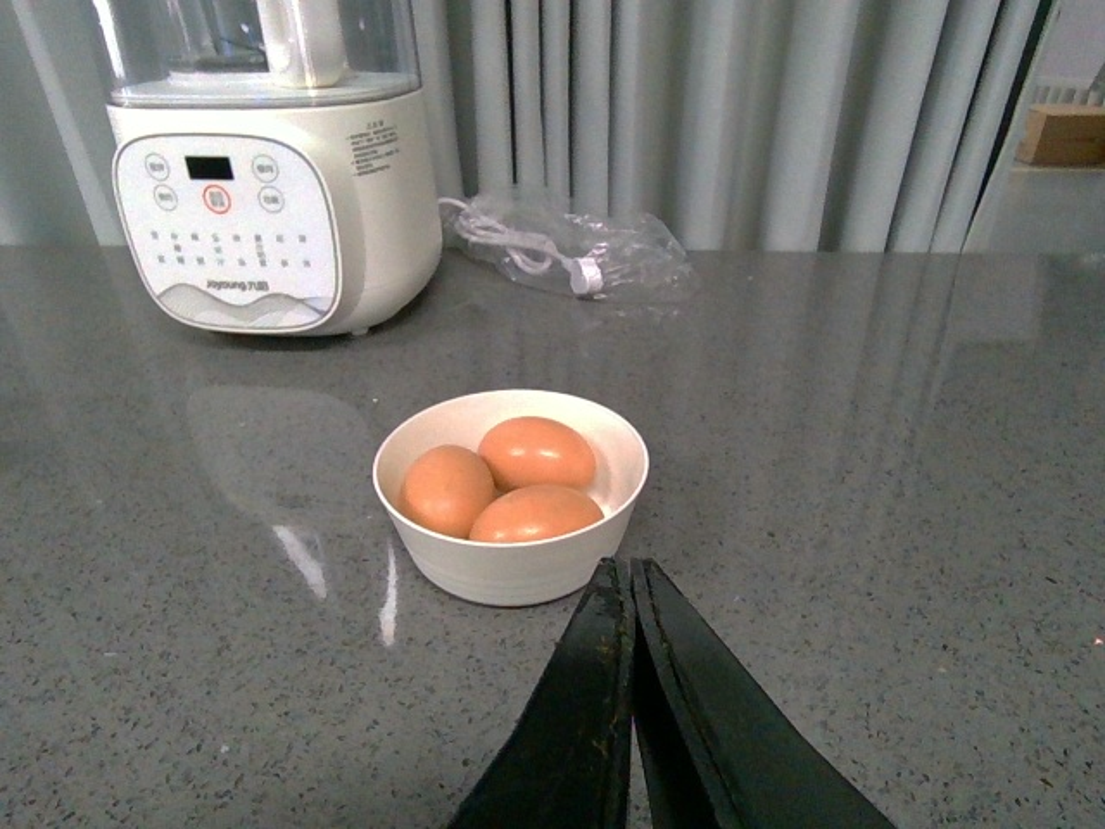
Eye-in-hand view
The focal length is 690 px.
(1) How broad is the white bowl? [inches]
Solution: around 4.4 inches
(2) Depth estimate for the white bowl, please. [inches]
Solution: around 10.5 inches
